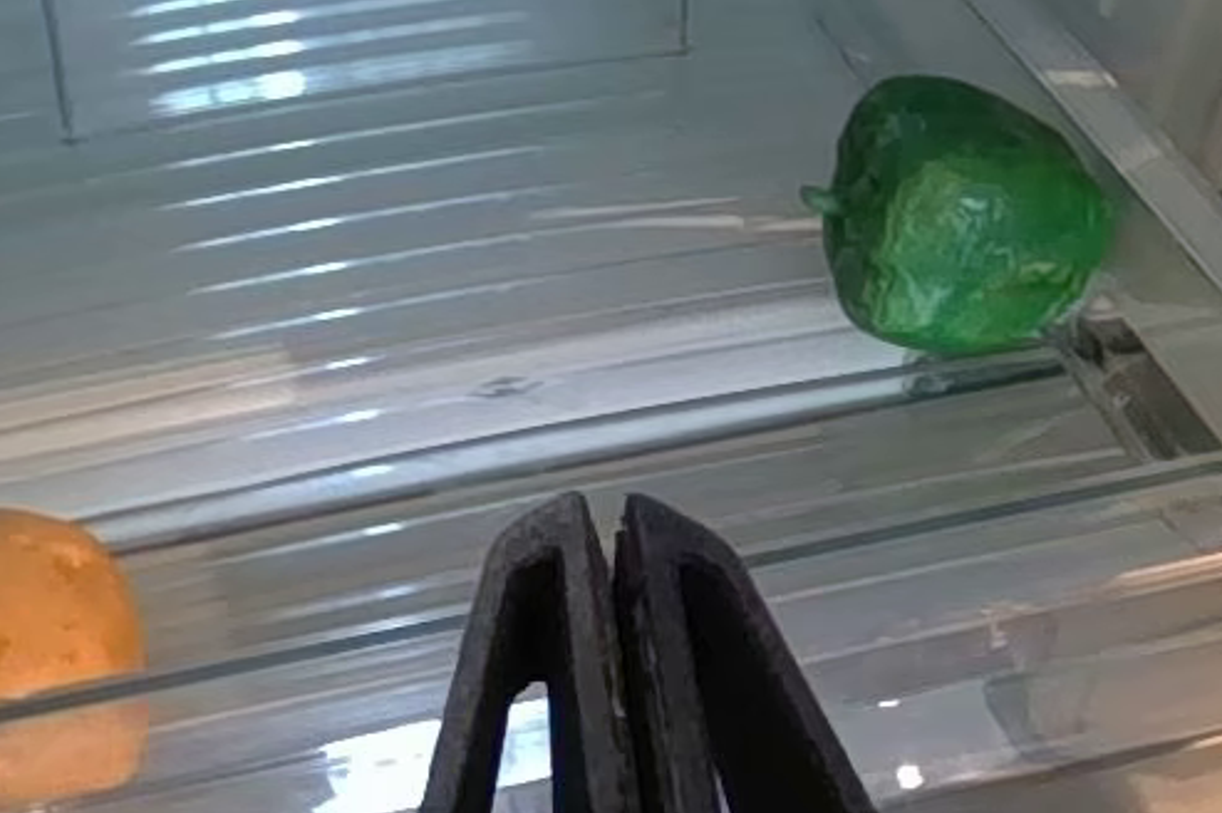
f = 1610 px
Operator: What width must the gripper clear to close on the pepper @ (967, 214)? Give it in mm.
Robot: 85 mm
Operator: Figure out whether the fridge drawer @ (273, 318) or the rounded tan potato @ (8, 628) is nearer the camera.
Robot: The rounded tan potato
